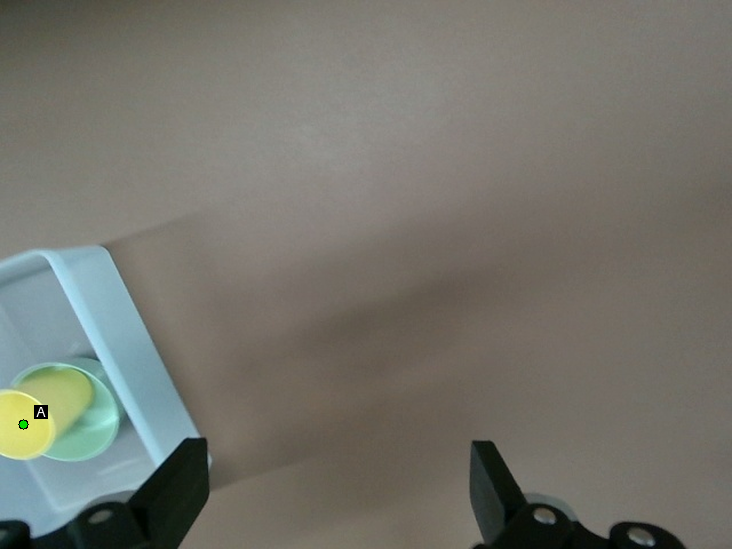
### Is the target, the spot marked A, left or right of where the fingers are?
I'd say left.

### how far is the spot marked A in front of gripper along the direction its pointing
Around 0.262 meters forward.

